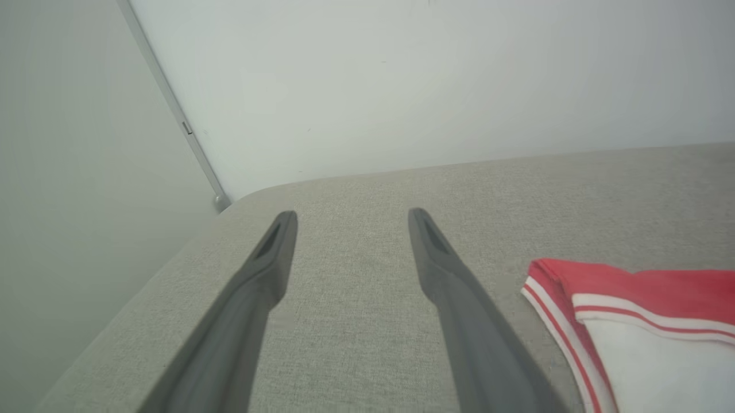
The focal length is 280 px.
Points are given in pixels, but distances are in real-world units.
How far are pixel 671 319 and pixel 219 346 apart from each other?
253 mm

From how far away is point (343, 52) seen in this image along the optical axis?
1.946 ft

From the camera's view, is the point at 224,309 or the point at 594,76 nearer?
the point at 224,309

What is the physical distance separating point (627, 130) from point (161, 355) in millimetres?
828

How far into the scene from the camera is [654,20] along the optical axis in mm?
455

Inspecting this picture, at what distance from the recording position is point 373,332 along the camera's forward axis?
22.0 cm

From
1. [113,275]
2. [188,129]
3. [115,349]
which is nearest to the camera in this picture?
[115,349]

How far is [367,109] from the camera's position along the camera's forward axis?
0.645m

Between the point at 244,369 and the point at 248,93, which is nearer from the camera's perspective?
the point at 244,369

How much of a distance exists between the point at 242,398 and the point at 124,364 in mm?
288

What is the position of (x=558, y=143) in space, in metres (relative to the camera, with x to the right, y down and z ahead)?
(0.409, -0.116, 0.593)

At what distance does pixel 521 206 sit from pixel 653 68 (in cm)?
47.0

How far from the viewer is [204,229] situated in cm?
44.5

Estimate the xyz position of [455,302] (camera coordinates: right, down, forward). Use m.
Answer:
(0.022, 0.026, 0.069)

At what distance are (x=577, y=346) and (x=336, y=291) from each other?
187 millimetres

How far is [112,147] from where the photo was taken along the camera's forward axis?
1.959 ft

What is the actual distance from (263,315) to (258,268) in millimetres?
13

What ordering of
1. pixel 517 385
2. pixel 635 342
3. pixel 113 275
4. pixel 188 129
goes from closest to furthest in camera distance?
pixel 517 385
pixel 635 342
pixel 113 275
pixel 188 129

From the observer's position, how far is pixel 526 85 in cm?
55.2

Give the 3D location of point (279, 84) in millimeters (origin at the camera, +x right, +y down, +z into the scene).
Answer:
(-209, -269, 660)

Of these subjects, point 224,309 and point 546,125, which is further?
point 546,125

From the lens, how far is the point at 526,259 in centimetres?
24.7

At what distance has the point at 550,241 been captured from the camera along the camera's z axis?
259mm
